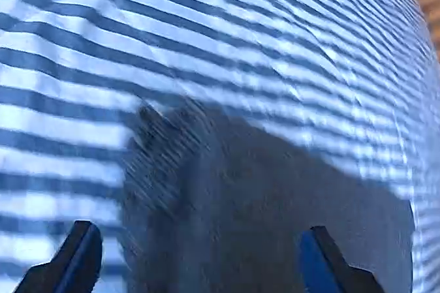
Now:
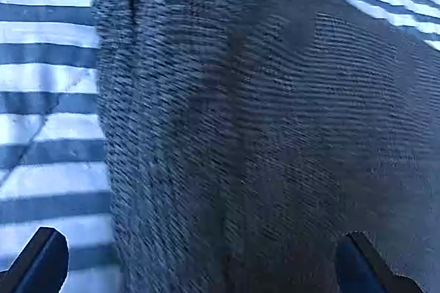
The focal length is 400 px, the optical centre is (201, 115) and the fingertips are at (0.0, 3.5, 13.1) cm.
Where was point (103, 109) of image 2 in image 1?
[124, 243]
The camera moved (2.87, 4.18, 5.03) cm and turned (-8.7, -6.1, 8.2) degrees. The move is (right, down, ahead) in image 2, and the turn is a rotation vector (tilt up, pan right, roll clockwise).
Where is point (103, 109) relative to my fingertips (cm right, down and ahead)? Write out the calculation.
In image 1: (124, 243)
Lens distortion: small
Corrected for the turn = (124, 243) rotated by (8.7, 6.1, -8.2) degrees = (183, 184)
Parallax in x = 183 - 103 = 80 px
Pixels from centre = 183 - 201 = -18 px
Depth = (focal length × move right - pixels from centre × move ahead) / parallax = (400 × 2.87 - (-18) × 5.03) / 80 = (1148 - (-90.54)) / 80 = 1238.54 / 80 = 15.5 cm
Right of the camera = (x - centre x) × depth / focal length = (103 - 201) × 15.5 / 400 = -3.8 cm
Down from the camera = (y - centre y) × depth / focal length = (109 - 115) × 15.5 / 400 = -0.2 cm
From the fingertips = (right, down, depth) - fingertips = (-3.8, -0.2, 15.5) - (0.0, 3.5, 13.1) = (-3.8, -3.7, 2.4) cm
Between the fingers? no
